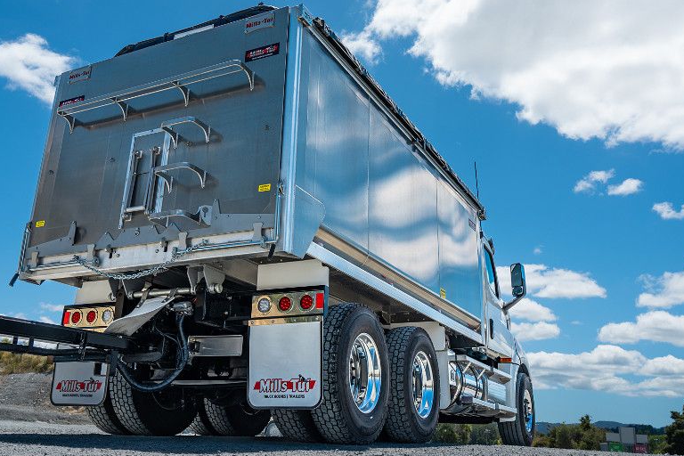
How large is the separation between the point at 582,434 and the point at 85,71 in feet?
207

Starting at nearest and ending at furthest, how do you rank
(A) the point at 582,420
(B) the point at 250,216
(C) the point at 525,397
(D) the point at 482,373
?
(B) the point at 250,216 → (D) the point at 482,373 → (C) the point at 525,397 → (A) the point at 582,420

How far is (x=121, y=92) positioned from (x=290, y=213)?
2.30 m

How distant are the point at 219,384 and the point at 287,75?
2.93 meters

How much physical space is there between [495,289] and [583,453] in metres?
4.66

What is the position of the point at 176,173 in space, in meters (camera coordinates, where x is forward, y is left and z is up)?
(5.73, 1.46, 0.48)

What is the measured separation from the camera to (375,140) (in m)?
7.18

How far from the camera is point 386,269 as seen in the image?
23.5ft

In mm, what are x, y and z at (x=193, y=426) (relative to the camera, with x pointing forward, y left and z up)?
(8483, 1916, -2555)

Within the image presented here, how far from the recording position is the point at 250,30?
584cm

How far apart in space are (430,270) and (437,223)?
78 centimetres

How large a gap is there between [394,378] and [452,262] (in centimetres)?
306

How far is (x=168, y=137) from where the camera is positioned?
5.87 m

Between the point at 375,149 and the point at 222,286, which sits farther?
the point at 375,149

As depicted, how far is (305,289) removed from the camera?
221 inches

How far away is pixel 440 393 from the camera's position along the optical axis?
849 cm

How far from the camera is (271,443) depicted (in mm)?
5882

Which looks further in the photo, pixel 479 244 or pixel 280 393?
pixel 479 244

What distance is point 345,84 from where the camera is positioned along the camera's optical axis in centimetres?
658

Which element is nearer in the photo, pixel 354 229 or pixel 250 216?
pixel 250 216

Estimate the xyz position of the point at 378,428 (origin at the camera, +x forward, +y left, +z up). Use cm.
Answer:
(616, -33, -184)

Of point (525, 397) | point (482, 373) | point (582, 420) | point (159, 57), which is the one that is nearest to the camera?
point (159, 57)

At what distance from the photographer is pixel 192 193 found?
5633 millimetres
